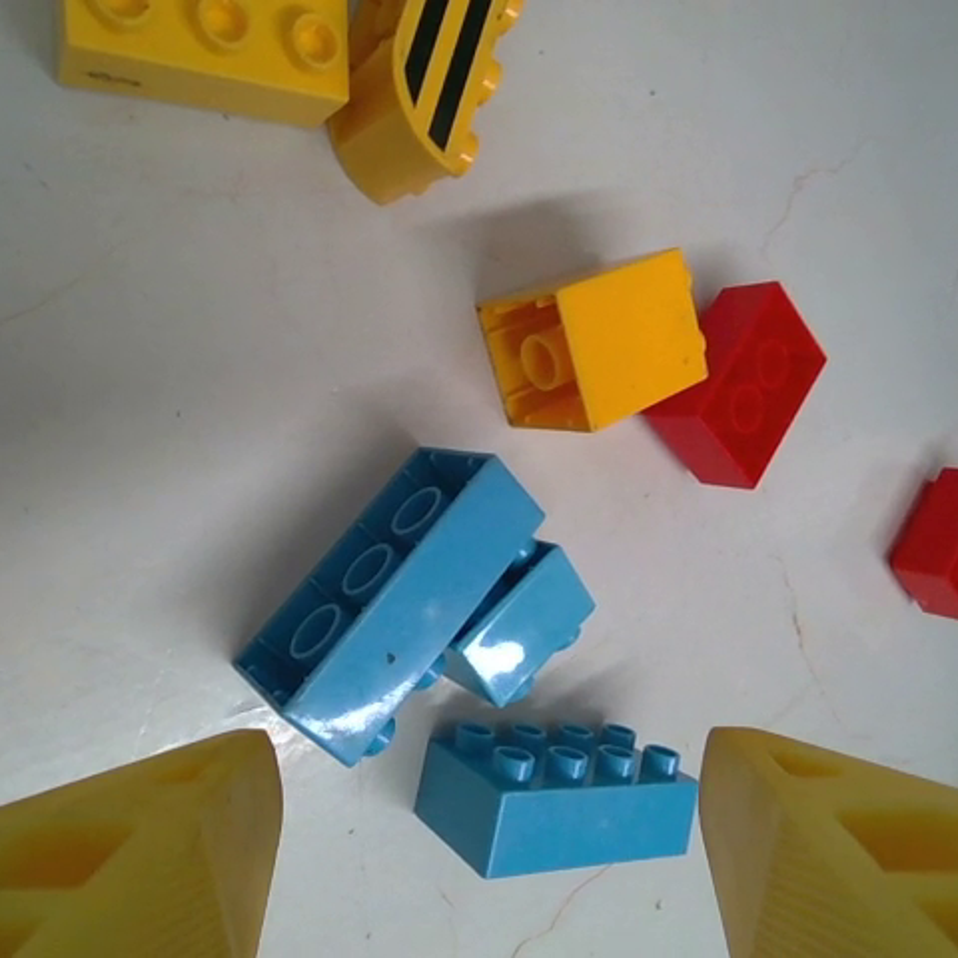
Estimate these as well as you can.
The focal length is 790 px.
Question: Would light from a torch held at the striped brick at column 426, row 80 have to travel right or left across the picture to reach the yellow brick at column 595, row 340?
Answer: Right.

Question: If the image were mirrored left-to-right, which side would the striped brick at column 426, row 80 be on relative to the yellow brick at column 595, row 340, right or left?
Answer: Right.

